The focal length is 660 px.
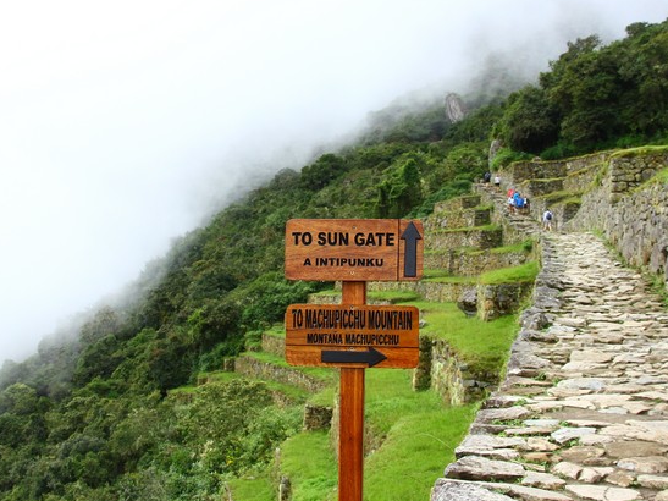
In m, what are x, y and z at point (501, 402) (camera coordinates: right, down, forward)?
(1.12, 1.01, 4.46)

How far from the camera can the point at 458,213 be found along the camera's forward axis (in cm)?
2309

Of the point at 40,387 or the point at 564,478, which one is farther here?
the point at 40,387

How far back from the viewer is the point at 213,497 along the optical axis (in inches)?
575

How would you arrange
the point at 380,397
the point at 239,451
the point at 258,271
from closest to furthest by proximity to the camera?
the point at 380,397 < the point at 239,451 < the point at 258,271

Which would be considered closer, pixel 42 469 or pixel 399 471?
pixel 399 471

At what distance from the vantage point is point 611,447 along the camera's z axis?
11.3ft

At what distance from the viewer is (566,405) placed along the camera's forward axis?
4.31 m

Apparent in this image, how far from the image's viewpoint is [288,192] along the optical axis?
55.6 m

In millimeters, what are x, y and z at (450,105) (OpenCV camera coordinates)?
(12312, -15382, 70307)

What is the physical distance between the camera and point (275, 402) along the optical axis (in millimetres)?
20203

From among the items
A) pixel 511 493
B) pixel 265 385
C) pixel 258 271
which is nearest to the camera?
pixel 511 493

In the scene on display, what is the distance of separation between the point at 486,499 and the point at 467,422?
13.8ft

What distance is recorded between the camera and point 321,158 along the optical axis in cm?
5795

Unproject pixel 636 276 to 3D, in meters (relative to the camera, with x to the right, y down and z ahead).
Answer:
(4.49, 0.39, 9.88)

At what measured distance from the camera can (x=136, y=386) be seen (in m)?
32.6

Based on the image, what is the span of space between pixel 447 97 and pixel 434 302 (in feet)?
195

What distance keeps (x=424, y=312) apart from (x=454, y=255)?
5.98 metres

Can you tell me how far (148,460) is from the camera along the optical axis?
21.1m

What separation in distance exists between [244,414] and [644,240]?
1114cm

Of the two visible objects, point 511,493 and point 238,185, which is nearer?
point 511,493

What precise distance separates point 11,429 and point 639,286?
32.1 m

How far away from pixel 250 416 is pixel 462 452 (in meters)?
14.6
